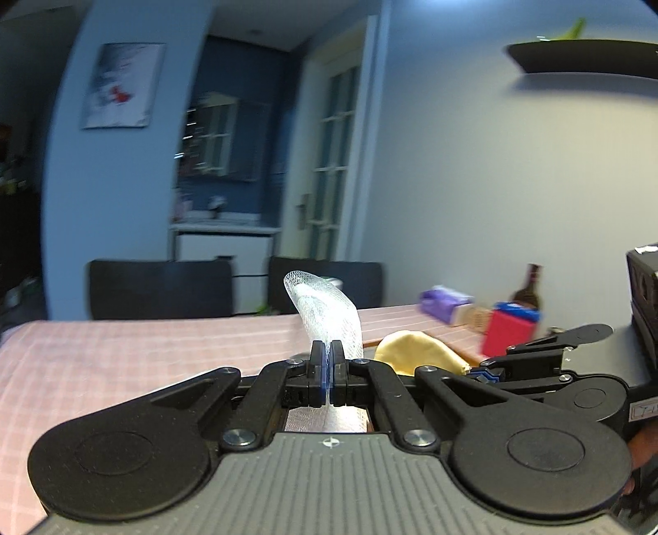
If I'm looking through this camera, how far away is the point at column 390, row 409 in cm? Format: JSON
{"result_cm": 7.2}
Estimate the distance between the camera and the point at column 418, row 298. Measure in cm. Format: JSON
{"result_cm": 114.3}
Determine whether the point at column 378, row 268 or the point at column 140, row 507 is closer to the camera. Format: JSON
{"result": "point at column 140, row 507"}
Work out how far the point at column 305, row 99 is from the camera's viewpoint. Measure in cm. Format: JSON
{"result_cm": 191.1}
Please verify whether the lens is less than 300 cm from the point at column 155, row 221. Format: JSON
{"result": true}
